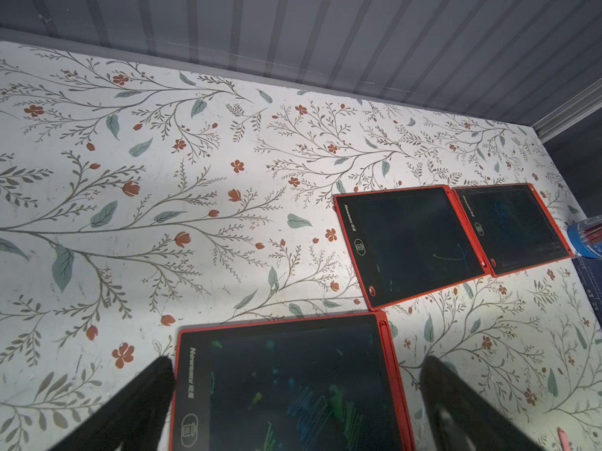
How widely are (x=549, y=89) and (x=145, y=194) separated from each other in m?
0.787

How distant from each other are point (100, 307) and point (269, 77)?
0.379 m

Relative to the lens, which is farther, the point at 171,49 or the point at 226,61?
the point at 226,61

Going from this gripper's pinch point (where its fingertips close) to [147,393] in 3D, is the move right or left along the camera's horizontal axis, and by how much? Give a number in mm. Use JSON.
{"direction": "left", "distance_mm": 46}

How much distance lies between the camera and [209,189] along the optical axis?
284 millimetres

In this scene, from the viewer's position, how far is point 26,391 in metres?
0.180

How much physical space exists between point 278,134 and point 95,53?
9.77 inches

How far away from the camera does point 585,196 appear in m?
0.587

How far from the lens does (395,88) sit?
48.3 centimetres

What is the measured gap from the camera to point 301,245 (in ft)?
0.965

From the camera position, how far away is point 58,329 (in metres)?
0.198

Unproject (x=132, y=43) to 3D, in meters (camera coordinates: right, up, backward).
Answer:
(-0.230, 0.233, -0.339)

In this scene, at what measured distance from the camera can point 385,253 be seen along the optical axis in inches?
12.83

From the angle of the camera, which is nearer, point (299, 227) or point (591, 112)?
point (299, 227)

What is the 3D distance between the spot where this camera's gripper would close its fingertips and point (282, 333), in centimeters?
16.2

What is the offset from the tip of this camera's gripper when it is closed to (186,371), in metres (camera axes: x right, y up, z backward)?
(-0.095, -0.066, -0.118)

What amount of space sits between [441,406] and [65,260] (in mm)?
286

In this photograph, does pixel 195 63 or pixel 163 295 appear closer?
pixel 163 295

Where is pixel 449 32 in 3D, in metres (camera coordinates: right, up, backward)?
(0.232, 0.285, -0.401)

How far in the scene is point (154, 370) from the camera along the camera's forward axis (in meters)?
0.084

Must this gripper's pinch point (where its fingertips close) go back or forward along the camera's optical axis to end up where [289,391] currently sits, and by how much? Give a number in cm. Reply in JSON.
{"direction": "forward", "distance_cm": 13.7}

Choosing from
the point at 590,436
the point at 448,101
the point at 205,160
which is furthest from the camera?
the point at 448,101

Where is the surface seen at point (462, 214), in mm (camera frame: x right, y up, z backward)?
(253, 16, -403)

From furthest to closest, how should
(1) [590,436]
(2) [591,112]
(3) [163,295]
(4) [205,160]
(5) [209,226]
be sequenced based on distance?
(2) [591,112] > (1) [590,436] > (4) [205,160] > (5) [209,226] > (3) [163,295]

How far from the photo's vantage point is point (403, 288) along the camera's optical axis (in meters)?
0.316

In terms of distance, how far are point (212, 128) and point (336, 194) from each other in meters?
0.178

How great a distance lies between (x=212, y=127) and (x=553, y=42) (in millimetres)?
596
